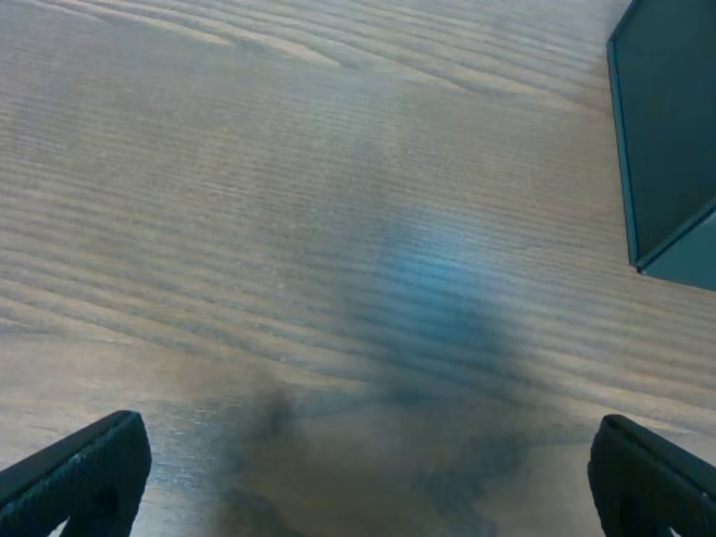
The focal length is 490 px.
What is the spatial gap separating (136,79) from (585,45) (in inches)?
10.98

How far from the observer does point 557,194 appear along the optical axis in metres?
0.249

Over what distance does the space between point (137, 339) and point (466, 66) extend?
23.7 cm

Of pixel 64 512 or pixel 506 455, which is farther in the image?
pixel 506 455

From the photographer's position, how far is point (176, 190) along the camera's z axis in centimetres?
22.5

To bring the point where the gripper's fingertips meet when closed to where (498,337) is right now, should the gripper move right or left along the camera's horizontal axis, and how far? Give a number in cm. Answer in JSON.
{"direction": "right", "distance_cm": 5.9}

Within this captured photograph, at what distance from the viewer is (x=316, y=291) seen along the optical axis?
0.679 feet

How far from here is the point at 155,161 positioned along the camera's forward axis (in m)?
0.231

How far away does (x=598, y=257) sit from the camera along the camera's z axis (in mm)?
232

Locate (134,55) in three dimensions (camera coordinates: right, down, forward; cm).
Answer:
(-12.2, -11.6, 26.5)

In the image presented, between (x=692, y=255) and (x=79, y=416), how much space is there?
0.840 ft

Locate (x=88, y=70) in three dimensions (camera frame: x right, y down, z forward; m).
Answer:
(-0.142, -0.104, 0.256)

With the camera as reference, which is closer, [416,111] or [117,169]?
[117,169]

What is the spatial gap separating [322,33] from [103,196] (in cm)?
16.1

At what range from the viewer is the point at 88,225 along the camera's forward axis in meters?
0.211

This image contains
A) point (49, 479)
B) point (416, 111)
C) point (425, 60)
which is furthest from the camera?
point (425, 60)

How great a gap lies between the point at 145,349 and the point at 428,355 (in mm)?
111

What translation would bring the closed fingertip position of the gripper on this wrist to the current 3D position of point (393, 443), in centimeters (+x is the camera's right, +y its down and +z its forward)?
(1.2, 3.1, 8.4)

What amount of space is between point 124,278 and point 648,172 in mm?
248

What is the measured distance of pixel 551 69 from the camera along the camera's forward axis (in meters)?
0.300

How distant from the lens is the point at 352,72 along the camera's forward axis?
27.8cm

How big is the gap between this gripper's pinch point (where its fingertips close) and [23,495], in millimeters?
55

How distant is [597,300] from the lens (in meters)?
0.220

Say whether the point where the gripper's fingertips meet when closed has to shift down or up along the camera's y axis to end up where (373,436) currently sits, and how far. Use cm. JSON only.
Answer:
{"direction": "down", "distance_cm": 2.9}

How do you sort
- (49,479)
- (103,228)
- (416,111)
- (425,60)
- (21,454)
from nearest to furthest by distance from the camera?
(49,479) → (21,454) → (103,228) → (416,111) → (425,60)

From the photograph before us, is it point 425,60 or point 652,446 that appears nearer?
point 652,446

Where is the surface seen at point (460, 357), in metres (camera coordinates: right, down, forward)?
(0.042, 0.037, 0.199)
